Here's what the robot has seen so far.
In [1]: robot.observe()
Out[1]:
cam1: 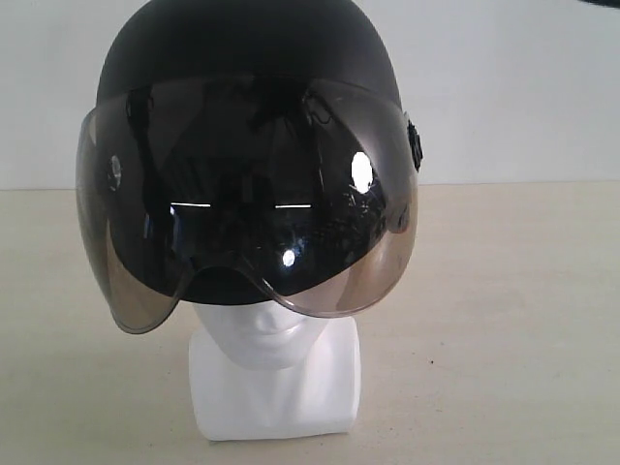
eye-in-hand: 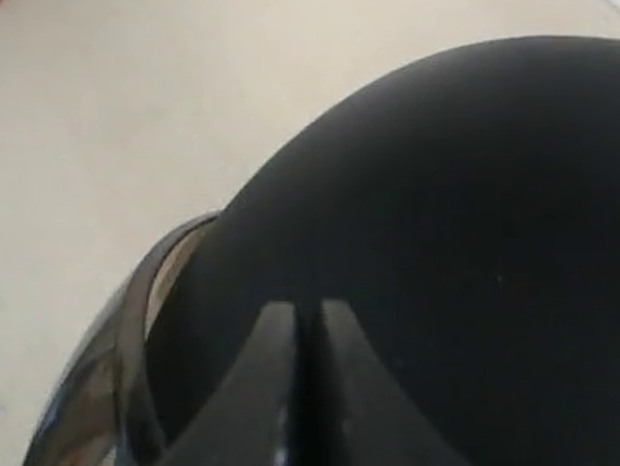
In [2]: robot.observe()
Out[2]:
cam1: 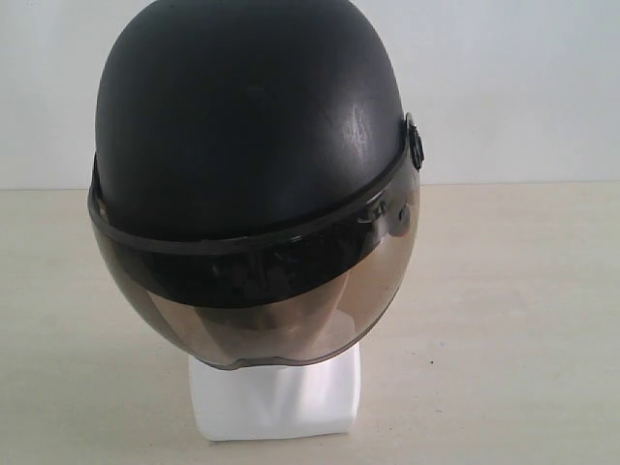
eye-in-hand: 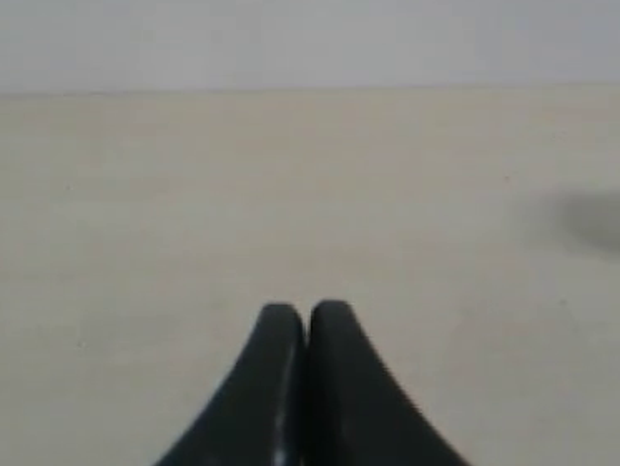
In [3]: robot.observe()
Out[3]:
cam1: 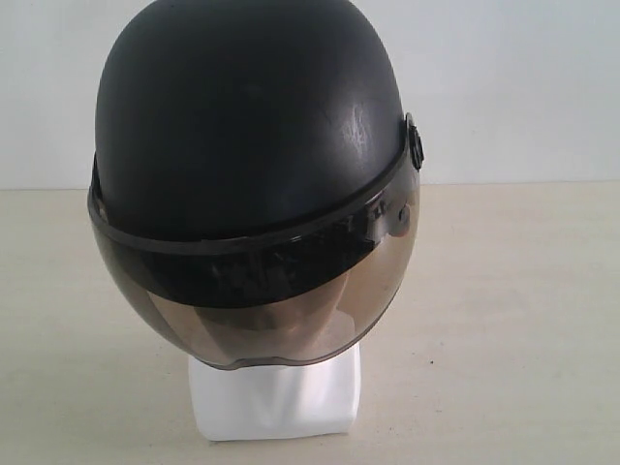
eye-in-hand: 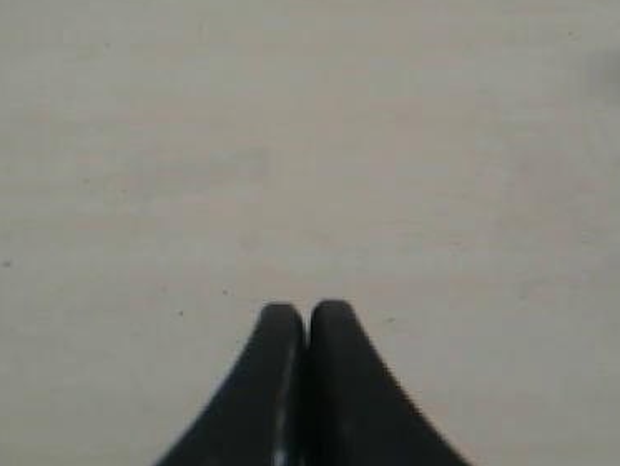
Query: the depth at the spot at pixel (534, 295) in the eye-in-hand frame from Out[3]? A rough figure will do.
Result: 37 cm.
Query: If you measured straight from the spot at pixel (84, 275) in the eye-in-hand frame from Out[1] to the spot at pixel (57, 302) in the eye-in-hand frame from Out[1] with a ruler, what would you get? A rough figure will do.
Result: 3 cm.
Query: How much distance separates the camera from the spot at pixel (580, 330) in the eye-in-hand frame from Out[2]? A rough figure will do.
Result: 47 cm.
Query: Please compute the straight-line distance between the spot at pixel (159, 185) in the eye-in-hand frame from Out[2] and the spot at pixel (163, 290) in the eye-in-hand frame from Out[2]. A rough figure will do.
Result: 13 cm.
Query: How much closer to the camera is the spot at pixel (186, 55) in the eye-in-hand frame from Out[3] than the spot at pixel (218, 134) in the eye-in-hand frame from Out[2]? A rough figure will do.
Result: 13 cm.
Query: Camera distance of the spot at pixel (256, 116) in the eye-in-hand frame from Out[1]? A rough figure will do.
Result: 77 cm.
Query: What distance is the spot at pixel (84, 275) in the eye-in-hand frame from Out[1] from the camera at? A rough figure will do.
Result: 70 cm.
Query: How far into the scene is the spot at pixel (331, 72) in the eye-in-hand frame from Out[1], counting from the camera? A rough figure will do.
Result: 79 cm.
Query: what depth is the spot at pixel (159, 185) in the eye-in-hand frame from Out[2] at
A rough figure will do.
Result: 60 cm.
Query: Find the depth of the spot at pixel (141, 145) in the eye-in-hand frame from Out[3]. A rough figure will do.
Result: 46 cm.
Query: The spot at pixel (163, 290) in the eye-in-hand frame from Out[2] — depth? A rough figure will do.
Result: 50 cm.
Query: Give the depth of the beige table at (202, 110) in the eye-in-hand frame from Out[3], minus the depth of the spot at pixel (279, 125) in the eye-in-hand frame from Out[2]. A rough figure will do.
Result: -20 cm.
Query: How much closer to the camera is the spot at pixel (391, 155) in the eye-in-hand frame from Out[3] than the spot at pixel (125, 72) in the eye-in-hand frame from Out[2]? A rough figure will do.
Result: 26 cm.
